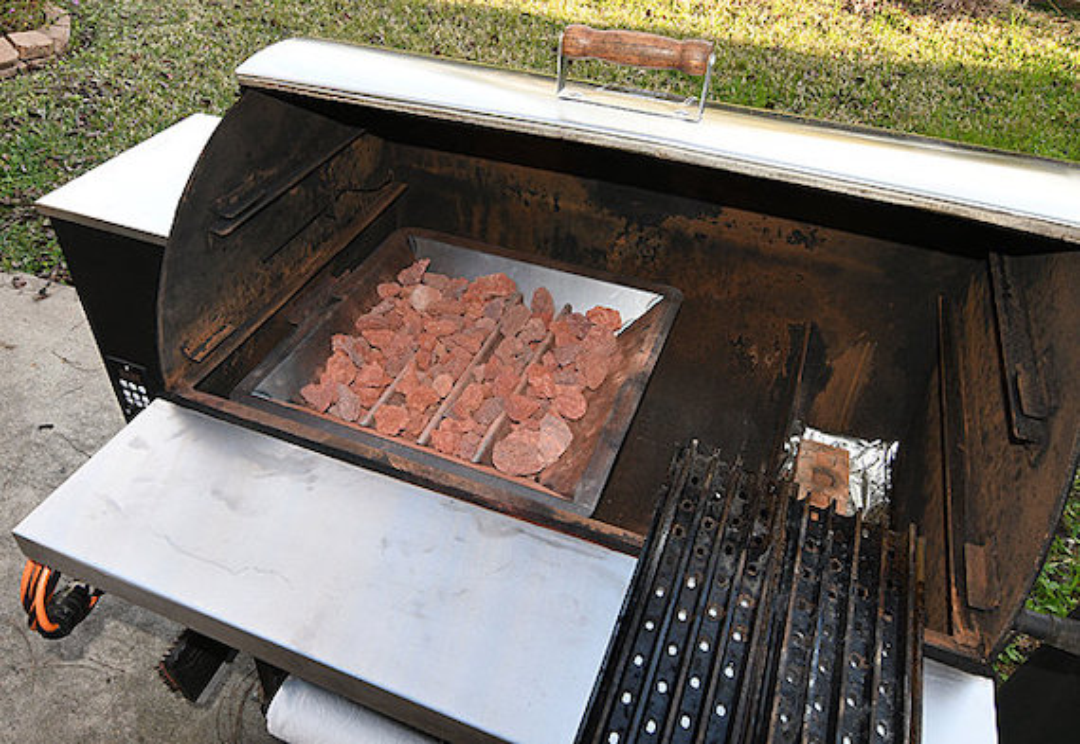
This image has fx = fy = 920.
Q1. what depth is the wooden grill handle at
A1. 102.3 cm

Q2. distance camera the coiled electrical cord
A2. 103.5 cm

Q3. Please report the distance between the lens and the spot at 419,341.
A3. 133.5 cm

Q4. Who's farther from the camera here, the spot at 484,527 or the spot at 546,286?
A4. The spot at 546,286

